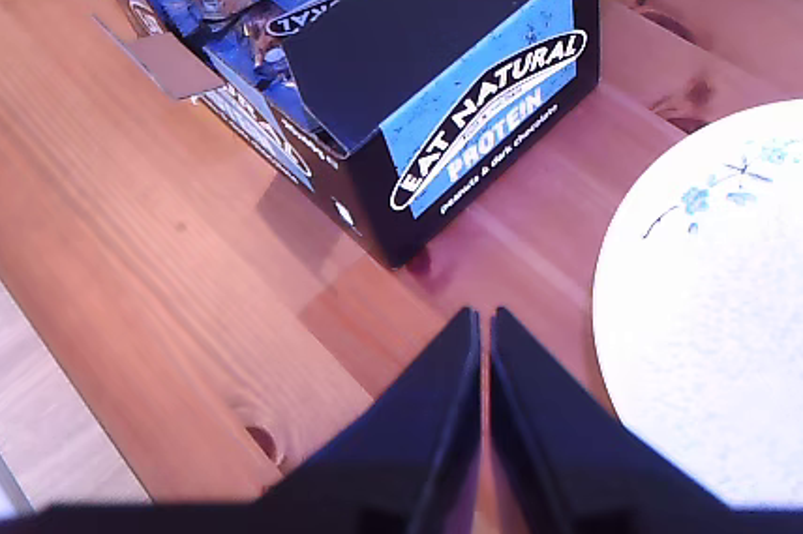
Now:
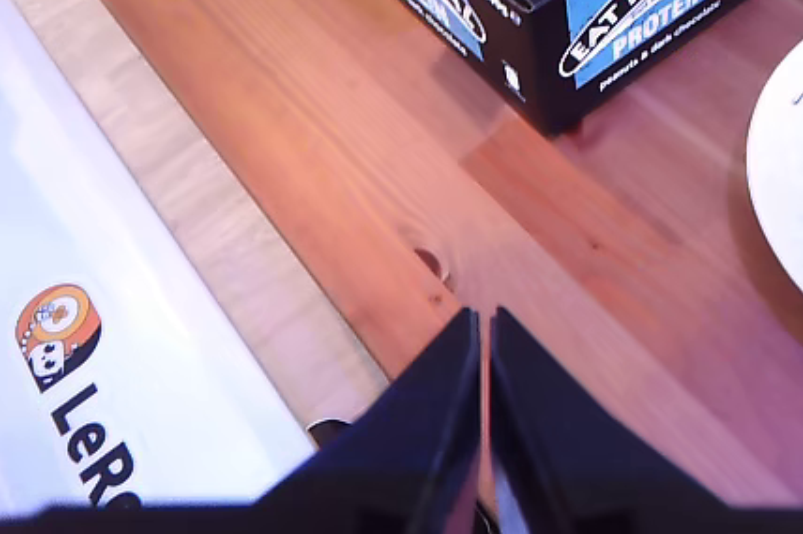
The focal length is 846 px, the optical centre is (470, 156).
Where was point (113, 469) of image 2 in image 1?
out of view
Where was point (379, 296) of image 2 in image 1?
[204, 489]
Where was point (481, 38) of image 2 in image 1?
[307, 172]
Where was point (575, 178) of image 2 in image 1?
[421, 328]
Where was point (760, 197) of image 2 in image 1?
[609, 355]
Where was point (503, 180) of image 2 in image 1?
[344, 335]
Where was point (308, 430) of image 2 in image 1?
out of view
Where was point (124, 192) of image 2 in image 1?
out of view
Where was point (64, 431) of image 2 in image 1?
out of view
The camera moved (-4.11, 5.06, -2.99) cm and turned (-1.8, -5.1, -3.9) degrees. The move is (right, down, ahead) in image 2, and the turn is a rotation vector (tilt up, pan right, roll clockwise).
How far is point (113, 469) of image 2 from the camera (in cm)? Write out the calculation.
In image 1: out of view, so can't triangulate
Depth by eye ≈ 34.6 cm
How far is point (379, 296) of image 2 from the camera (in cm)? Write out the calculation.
In image 1: (204, 489)
Lens distortion: small
Without the rotation = (204, 489) rotated by (1.8, 5.1, 3.9) degrees = (267, 435)
Parallax in y = 435 − 296 = 139 px
Pixels from centre = 435 − 156 = 279 px
Depth = (focal length × move down − pixels from centre × move ahead) / parallax = (846 × 5.06 − 279 × (-2.99)) / 139 = (4280.76 − (-834.21)) / 139 = 5114.97 / 139 = 36.8 cm
